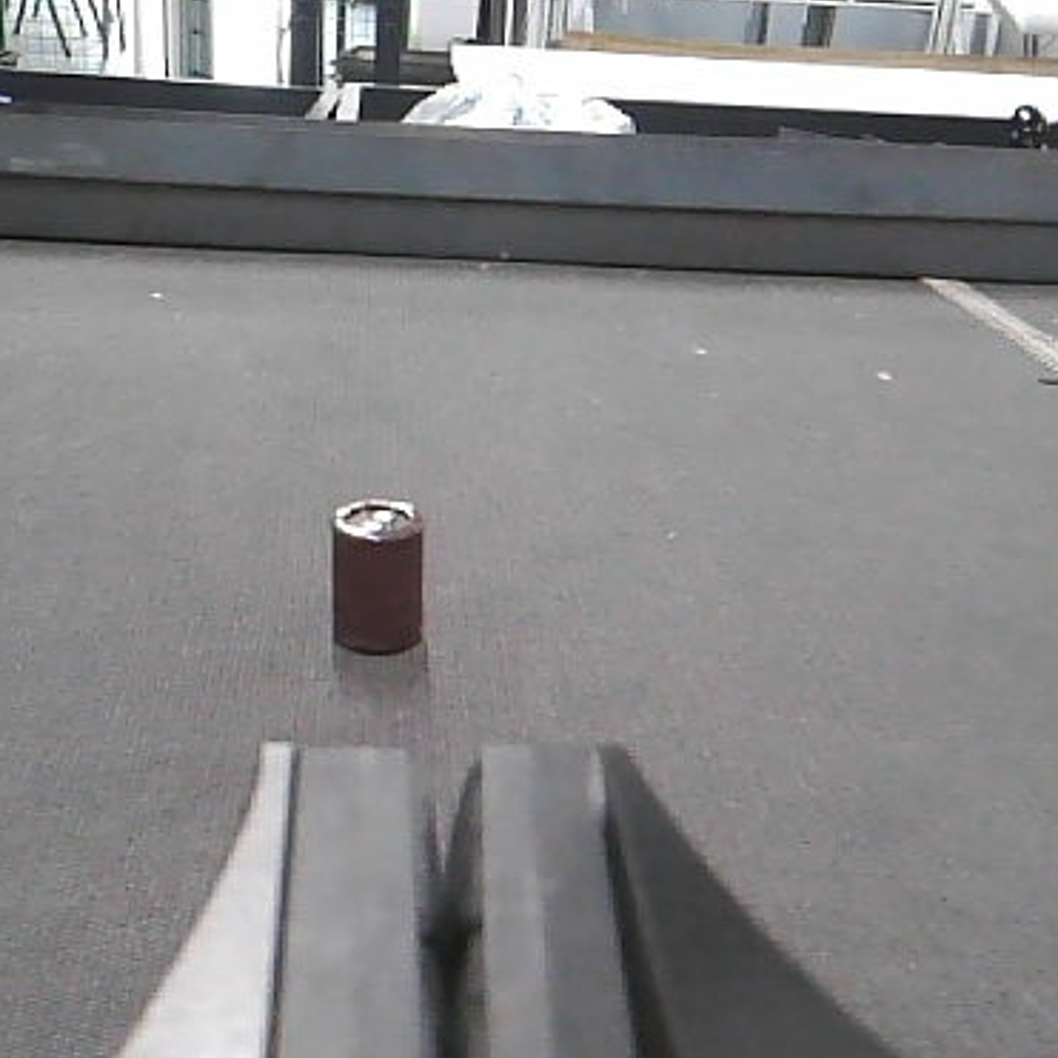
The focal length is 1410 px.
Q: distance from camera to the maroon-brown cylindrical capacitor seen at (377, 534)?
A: 44.2 centimeters
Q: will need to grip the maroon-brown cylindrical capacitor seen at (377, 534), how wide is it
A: 2.7 centimeters
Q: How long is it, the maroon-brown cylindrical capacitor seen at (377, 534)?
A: 4.9 centimeters
